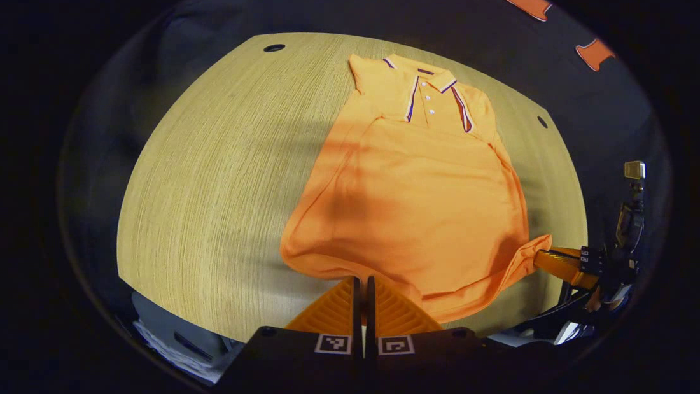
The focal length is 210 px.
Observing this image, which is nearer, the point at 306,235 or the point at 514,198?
the point at 306,235

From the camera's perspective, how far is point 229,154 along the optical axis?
24.4 centimetres

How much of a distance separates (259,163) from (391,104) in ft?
0.765

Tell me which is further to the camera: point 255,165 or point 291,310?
point 255,165

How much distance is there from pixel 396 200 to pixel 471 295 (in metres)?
0.178

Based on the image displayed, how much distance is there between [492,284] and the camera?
0.675ft

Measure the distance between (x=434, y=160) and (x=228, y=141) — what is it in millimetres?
304

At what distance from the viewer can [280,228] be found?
22.1 cm

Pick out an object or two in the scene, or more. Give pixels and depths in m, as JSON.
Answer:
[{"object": "orange polo shirt", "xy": [416, 191], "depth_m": 0.252}, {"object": "wooden table", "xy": [211, 166], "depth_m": 0.235}]

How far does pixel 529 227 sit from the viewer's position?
258mm

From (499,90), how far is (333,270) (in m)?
0.692

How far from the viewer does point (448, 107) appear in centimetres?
32.3

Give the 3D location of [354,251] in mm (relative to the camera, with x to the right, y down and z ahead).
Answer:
(4, 68, 218)

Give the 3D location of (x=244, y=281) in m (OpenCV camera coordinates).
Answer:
(-0.124, 0.110, 0.194)

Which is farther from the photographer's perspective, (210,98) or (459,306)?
(210,98)

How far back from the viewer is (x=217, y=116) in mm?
265

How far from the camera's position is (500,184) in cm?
27.1

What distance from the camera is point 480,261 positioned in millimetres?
225
